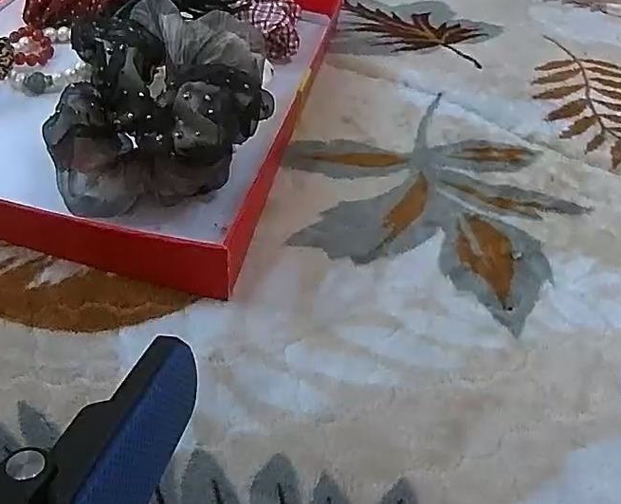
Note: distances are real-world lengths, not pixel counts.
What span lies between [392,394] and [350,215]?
0.096 meters

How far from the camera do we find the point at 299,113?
1.010 ft

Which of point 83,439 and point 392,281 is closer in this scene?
point 83,439

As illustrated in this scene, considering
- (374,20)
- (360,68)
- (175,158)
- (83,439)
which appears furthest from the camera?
(374,20)

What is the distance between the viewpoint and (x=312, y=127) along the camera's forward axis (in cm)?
31.7

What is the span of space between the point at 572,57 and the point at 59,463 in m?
0.451

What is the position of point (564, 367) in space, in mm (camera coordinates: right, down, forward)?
(101, 49, 218)

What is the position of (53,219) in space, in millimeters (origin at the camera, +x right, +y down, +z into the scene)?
(-101, -10, 212)

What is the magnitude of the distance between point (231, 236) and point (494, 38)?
310 millimetres

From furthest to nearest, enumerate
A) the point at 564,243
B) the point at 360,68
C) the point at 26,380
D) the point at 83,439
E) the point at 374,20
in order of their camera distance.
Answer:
the point at 374,20, the point at 360,68, the point at 564,243, the point at 26,380, the point at 83,439

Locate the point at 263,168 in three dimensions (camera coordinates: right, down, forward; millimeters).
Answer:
(-20, -35, 243)

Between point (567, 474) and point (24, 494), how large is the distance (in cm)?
17.7

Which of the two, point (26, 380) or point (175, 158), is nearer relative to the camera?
point (26, 380)

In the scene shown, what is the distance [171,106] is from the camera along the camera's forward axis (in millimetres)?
227

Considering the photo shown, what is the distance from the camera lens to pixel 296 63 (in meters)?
0.350

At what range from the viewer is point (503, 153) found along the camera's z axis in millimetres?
314

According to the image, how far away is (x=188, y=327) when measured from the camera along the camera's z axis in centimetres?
21.7

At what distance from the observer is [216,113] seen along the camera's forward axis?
0.227m

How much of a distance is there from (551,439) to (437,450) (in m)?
0.045

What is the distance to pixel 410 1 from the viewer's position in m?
0.453

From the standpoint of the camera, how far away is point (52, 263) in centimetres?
22.9

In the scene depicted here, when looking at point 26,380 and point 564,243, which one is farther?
point 564,243

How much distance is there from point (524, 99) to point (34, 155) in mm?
299
